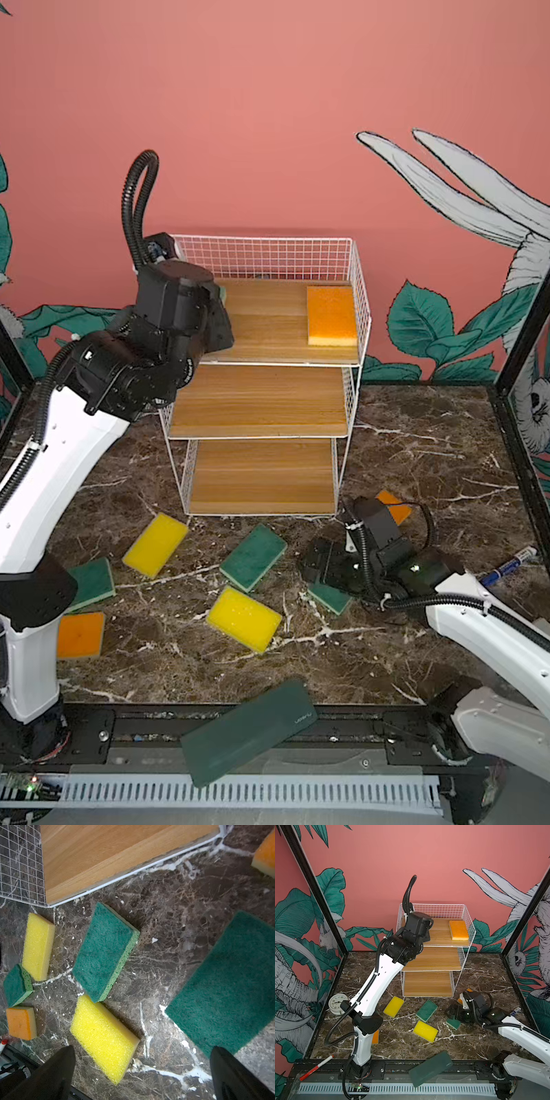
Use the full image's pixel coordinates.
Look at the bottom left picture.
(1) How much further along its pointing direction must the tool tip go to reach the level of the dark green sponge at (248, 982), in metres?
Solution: 0.05
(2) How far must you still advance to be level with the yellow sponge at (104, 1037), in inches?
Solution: 4
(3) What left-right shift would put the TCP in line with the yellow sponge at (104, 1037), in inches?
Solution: left: 2
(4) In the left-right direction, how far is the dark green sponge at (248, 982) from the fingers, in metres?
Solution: right: 0.09
